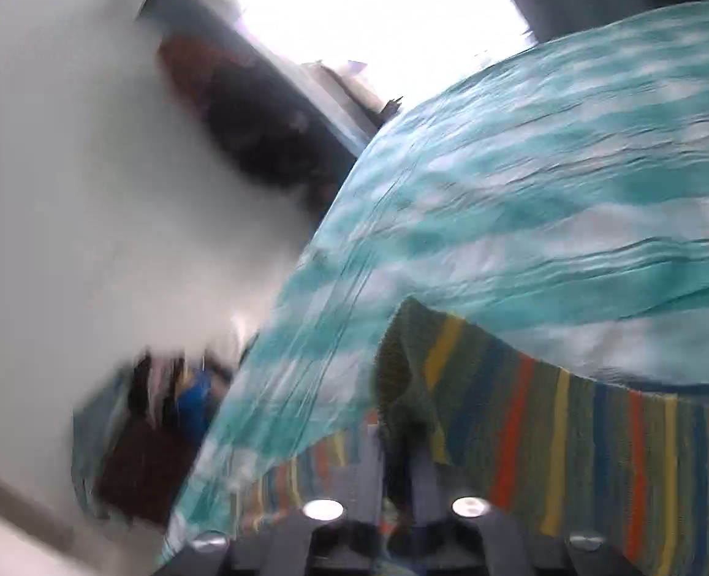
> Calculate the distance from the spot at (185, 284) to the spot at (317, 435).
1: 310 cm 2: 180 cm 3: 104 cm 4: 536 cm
2: 180 cm
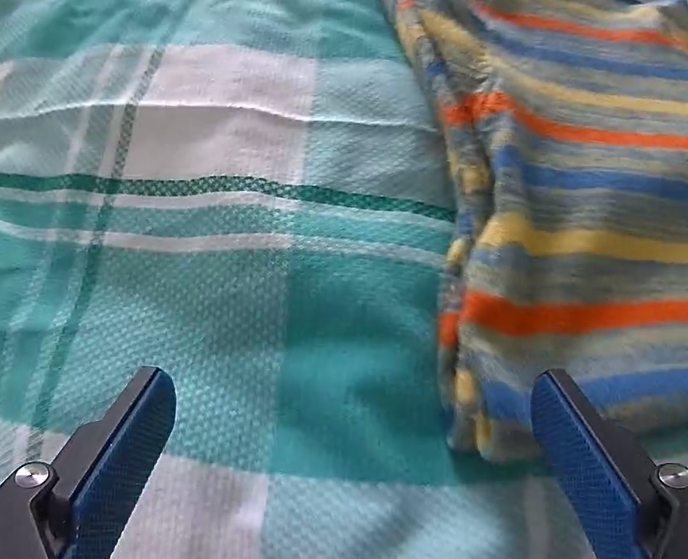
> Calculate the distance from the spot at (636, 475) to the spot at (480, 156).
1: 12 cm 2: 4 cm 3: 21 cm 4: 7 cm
1: 12 cm
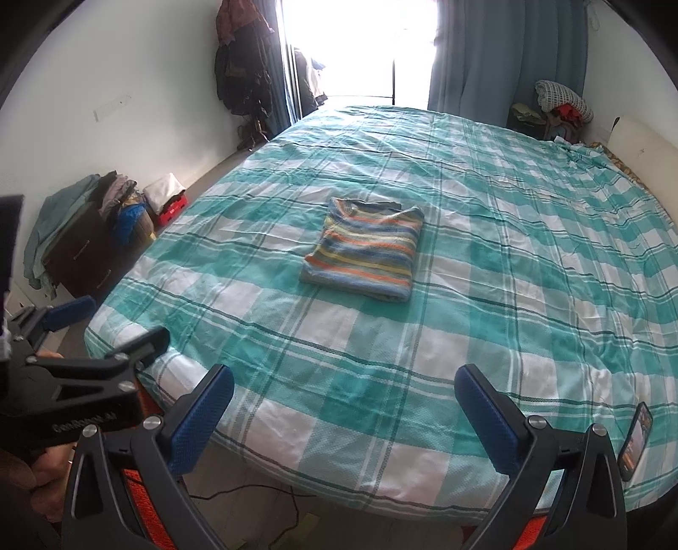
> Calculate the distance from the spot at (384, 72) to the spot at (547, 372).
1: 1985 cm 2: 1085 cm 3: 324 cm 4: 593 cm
3: 324 cm
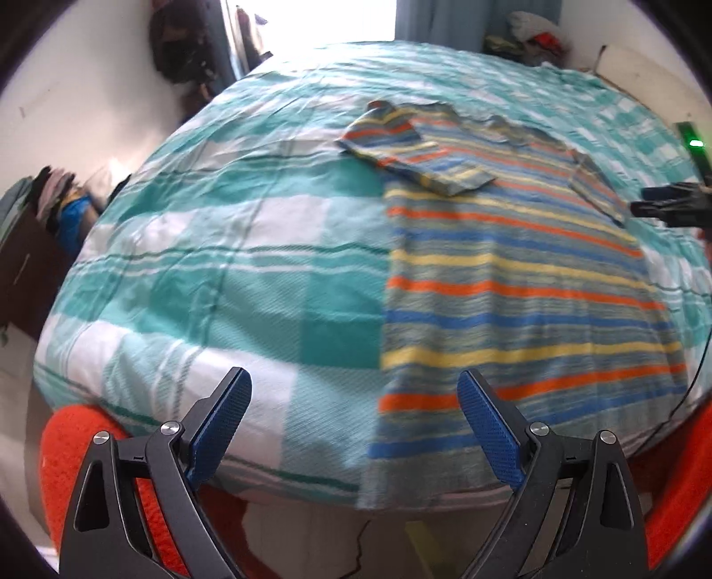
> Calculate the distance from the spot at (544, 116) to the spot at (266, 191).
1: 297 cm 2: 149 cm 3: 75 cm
3: 75 cm
